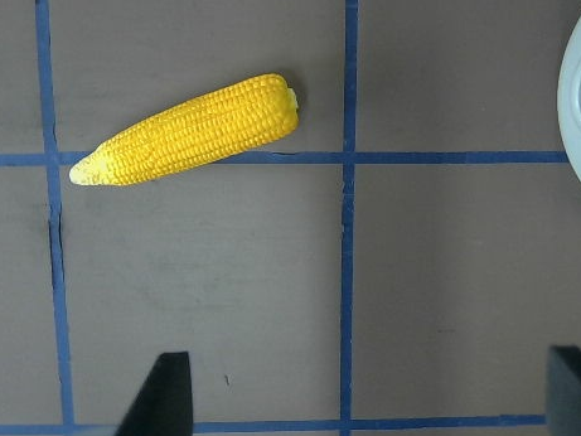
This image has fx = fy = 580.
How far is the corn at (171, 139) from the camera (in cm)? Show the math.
True size ≈ 18.6 cm
Edges: (69, 176), (295, 97)
Apparent size = √((295 − 69)² + (176 − 97)²) = 239 px
Distance from the camera = focal length × true size ÷ apparent size = 580 × 18.6 ÷ 239 = 45.1 cm
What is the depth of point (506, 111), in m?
0.48
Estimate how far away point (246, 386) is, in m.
0.50
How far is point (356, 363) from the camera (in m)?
0.50
